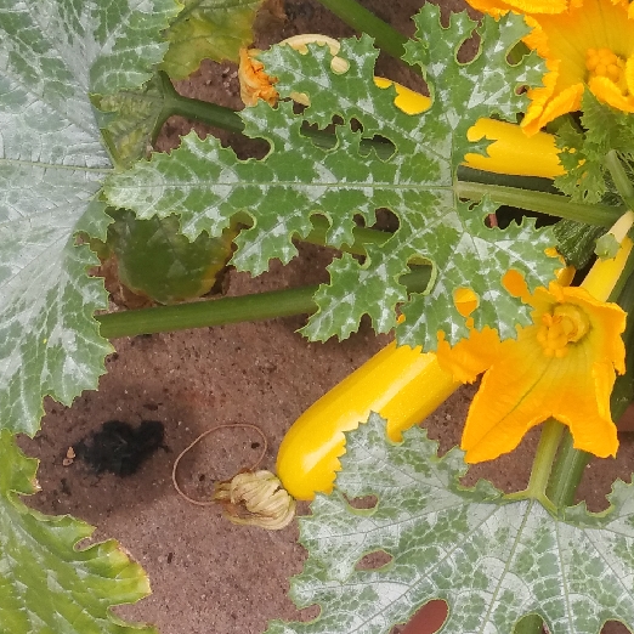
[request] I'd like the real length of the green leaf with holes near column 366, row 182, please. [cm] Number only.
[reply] 22.7
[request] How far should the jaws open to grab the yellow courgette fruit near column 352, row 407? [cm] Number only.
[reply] 4.7
